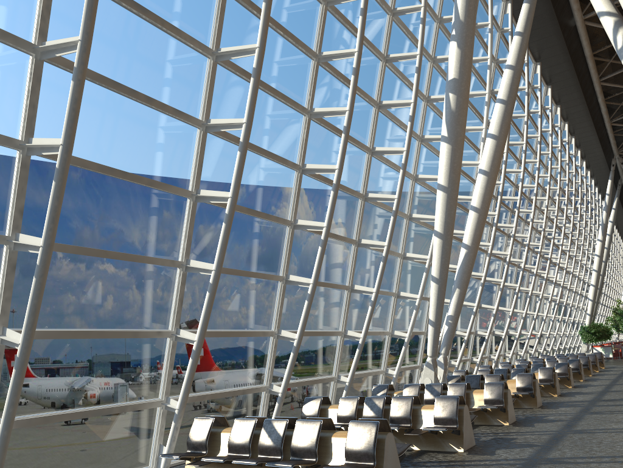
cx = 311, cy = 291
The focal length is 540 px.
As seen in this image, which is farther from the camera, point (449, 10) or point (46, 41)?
point (449, 10)

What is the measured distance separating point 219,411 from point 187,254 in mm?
3074

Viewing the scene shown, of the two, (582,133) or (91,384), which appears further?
(582,133)

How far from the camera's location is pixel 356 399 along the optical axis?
10.0 m

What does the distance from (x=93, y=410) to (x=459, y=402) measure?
231 inches

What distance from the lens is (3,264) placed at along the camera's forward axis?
6.31m

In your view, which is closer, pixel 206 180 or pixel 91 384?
pixel 91 384

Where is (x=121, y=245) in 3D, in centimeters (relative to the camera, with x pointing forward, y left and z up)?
(762, 269, 67)

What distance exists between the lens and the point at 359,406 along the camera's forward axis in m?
10.0

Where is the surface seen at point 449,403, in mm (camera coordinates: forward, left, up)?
(8986, -2309, -1853)

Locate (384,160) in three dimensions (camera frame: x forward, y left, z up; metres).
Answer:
(13.56, -1.84, 3.32)

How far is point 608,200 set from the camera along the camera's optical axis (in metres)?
39.3

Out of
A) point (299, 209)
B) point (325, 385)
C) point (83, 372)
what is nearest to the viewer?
point (83, 372)

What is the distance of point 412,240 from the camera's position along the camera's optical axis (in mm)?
15823

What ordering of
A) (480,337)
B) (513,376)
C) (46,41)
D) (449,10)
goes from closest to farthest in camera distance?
(46,41) < (449,10) < (513,376) < (480,337)

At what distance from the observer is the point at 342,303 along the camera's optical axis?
42.6ft

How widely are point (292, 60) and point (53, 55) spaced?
16.7ft

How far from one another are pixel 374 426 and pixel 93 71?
5672 mm

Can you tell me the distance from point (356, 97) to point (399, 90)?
7.34ft

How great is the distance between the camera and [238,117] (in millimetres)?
9190

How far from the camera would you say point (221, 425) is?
8271mm

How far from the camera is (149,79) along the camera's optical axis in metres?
7.62

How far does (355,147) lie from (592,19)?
20.6 metres
